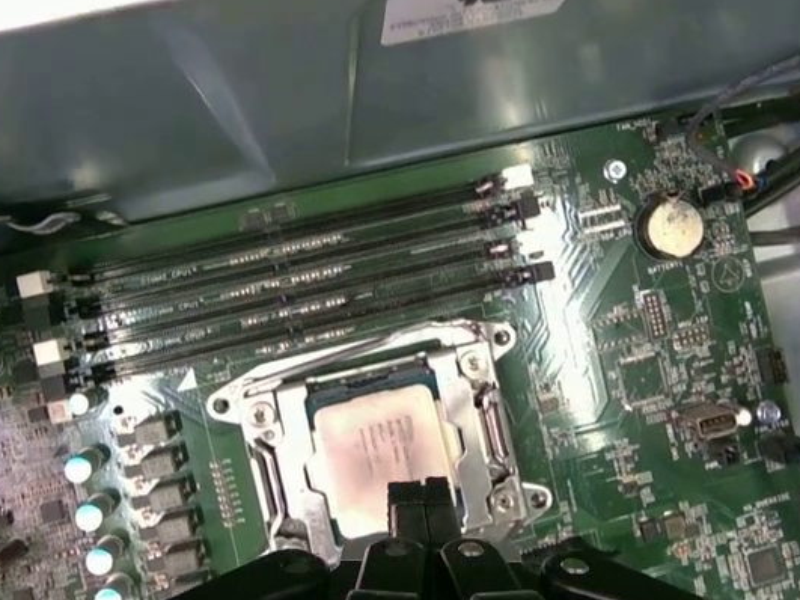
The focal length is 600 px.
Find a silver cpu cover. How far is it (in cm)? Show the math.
Position in the image: (344, 419)
Endpoints: (256, 478), (506, 422)
Size in pixels = √((506 − 256)² + (478 − 422)²) = 256 px
Real size ≈ 8.2 cm
Distance = focal length × real size / size in pixels = 600 × 8.2 / 256 = 19.2 cm
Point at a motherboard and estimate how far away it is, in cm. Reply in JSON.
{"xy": [158, 401], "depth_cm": 19.0}
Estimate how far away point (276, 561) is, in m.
0.107
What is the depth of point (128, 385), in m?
0.189
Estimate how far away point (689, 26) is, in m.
0.125
